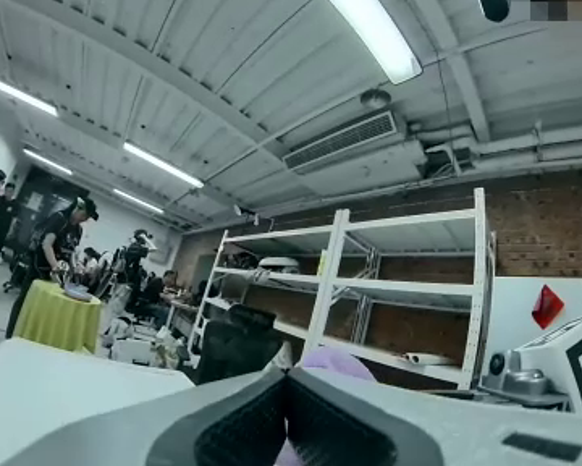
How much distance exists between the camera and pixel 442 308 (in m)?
1.71

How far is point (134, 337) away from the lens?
2244 millimetres

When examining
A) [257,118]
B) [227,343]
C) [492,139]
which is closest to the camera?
[227,343]

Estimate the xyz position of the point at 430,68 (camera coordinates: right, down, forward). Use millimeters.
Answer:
(1011, -1195, 1478)

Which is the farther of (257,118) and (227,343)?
(257,118)

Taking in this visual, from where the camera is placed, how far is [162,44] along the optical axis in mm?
1771

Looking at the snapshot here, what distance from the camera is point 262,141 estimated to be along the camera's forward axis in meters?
2.61

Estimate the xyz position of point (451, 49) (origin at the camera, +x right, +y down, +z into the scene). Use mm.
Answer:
(976, -1123, 1158)

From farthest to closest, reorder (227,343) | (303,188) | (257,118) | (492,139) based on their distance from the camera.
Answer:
(303,188) > (257,118) > (492,139) > (227,343)

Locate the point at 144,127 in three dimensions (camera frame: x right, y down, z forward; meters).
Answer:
(-2.085, -1.562, 3.077)

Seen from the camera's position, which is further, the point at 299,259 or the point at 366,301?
the point at 299,259

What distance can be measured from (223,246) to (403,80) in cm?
293.0

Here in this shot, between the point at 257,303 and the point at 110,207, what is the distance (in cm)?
487.3

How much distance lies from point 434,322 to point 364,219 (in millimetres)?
1324

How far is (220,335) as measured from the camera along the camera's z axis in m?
1.37

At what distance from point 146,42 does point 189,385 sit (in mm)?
2716

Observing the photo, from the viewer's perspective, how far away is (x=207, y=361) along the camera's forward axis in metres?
1.37

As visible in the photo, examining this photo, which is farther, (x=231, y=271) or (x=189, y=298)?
(x=189, y=298)

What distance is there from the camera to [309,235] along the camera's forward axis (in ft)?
7.51

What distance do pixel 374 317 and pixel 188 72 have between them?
292.9 centimetres

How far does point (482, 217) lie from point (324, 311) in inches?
46.99

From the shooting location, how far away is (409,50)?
1.12 meters

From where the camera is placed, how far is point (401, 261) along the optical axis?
2.14m
